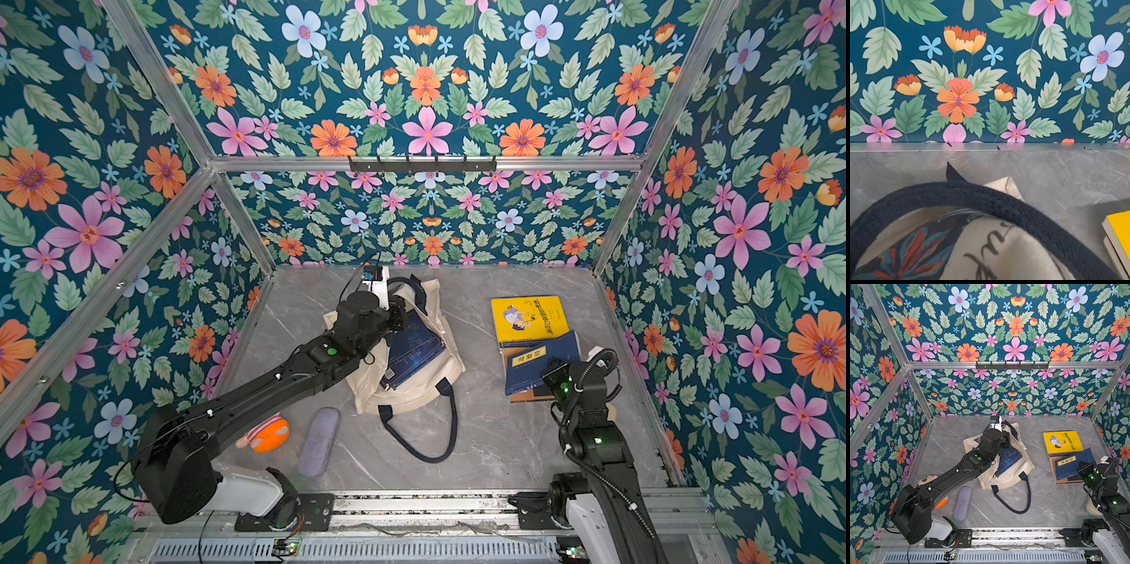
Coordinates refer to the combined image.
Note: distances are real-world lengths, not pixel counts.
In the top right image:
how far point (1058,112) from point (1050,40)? Around 5.6 in
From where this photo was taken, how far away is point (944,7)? Around 16.0 in
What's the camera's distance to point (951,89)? Around 19.0 in
